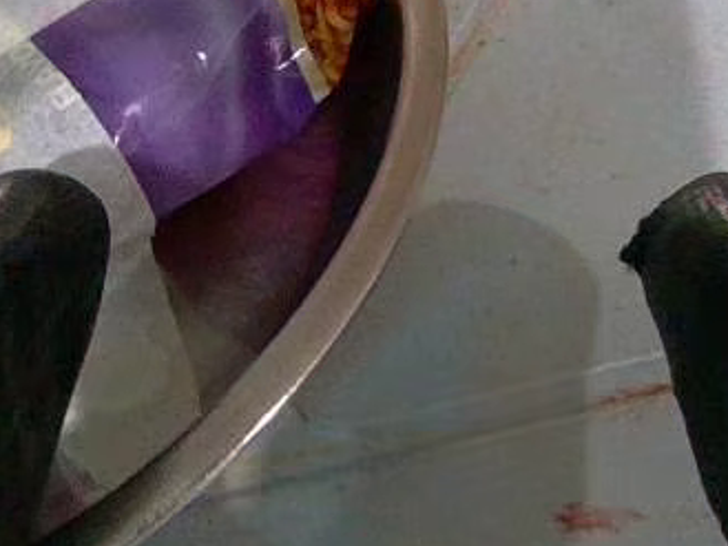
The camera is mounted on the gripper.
Input: Along the viewing direction, how far away is the metal bowl located at (375,206) (centimeters)?
Output: 10.6
Input: Along the viewing direction, how far away is the surface at (454,255) (centimeters)?
Output: 13.0
Input: Along the viewing direction, how far away is the surface at (370,460) (centimeters)?
Output: 11.5
Input: Along the viewing direction, how far away is the surface at (512,288) (centimeters)?
Output: 12.6
